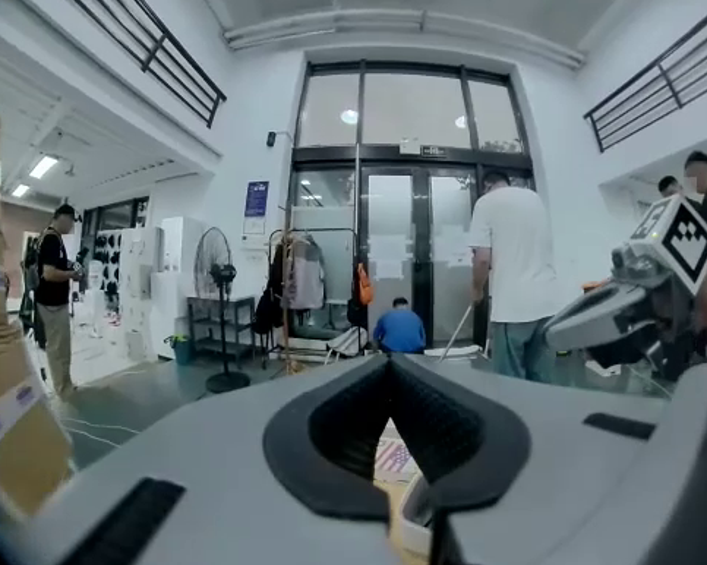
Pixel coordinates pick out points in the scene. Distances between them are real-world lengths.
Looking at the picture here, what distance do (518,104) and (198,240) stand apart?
543.1 centimetres

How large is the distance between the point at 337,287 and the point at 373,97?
9.877 ft

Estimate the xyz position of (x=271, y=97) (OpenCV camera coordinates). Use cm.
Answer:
(-135.2, -271.5, 258.2)

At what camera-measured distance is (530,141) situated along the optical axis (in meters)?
2.312

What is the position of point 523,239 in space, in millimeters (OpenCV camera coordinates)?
(912, -212, 957)

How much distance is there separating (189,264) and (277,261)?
50.11 inches

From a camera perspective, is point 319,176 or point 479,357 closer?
point 479,357

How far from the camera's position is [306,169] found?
291.6 centimetres

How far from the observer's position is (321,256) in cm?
266.7

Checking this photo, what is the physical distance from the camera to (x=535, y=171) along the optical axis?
2372 millimetres

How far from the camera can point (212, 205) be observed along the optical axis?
2.728m

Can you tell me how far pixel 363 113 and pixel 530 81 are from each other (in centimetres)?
300.5

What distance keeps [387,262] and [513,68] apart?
4.224 m

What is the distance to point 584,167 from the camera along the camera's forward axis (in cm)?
196.9

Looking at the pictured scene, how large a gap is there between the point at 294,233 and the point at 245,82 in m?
2.874

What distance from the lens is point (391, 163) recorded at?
273.2cm

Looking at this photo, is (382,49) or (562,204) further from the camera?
(382,49)

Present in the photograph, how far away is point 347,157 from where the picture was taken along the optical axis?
2734 mm

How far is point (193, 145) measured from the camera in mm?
2202

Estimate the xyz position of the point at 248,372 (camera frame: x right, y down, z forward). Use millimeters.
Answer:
(-1152, 991, 2302)
